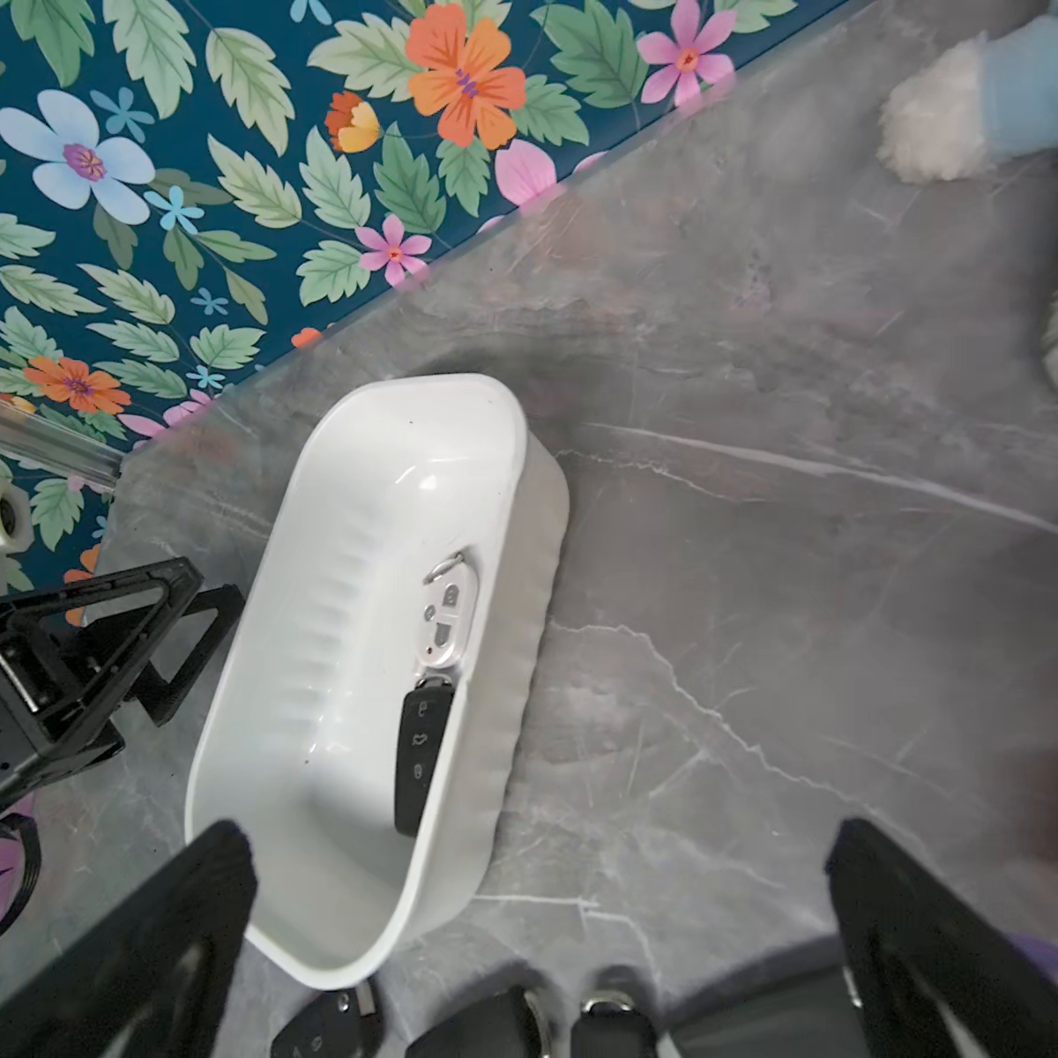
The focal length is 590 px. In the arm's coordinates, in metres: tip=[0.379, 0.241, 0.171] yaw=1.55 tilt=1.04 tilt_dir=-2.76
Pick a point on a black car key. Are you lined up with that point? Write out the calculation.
Black car key: at (422, 725)
Where the gripper would land, going straight down: (765, 840)
Offset right in the image ≈ -0.138 m
Offset up in the image ≈ 0.042 m
Image right, in the arm's axes = (cos(yaw), sin(yaw)) = (cos(1.55), sin(1.55)) = (0.021, 1.000)
Image up, in the arm's axes = (-sin(yaw), cos(yaw)) = (-1.000, 0.021)
Move = offset right * image right + offset up * image up = -0.138 * (0.021, 1.000) + 0.042 * (-1.000, 0.021) = (-0.045, -0.137) m
Goal = tip + move = (0.379, 0.241) + (-0.045, -0.137) = (0.334, 0.104) m
Length of the move = sqrt((-0.045)^2 + (-0.137)^2) = 0.144 m
Lined up (within 0.02 m)? 0.144 >= 0.02, so no
